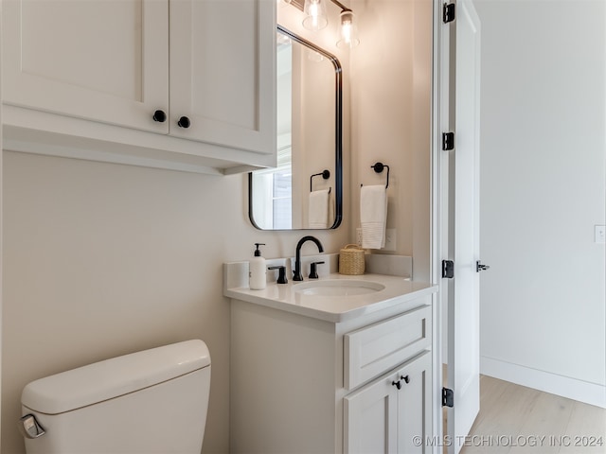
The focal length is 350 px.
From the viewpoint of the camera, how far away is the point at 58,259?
1007 millimetres

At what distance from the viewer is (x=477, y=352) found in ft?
6.86

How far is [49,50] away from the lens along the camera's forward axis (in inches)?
30.1

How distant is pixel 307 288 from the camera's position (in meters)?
1.49

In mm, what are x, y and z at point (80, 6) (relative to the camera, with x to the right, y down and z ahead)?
(-511, -507, 805)

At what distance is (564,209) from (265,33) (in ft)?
7.16

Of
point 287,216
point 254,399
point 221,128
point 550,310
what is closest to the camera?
point 221,128

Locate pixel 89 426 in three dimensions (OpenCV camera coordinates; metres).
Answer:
(-0.53, 0.49, 0.86)

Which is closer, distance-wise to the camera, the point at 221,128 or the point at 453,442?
the point at 221,128

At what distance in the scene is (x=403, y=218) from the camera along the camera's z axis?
1.75 m

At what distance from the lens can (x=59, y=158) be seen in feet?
3.29

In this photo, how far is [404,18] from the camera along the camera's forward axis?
173 cm

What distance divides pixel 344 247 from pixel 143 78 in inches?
50.8

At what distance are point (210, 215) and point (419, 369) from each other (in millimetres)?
999

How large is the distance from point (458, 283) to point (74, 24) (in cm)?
174

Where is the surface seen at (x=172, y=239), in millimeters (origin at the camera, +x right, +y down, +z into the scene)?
(-457, 45, 1232)

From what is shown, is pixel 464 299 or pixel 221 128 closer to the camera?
pixel 221 128

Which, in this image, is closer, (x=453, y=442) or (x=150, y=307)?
(x=150, y=307)

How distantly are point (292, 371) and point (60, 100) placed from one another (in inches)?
38.1

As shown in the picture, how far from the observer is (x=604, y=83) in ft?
7.02

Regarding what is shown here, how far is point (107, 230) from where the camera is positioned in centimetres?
109

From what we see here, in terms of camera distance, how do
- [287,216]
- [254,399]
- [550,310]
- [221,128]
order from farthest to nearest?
[550,310] → [287,216] → [254,399] → [221,128]

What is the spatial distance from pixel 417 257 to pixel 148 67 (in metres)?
1.32
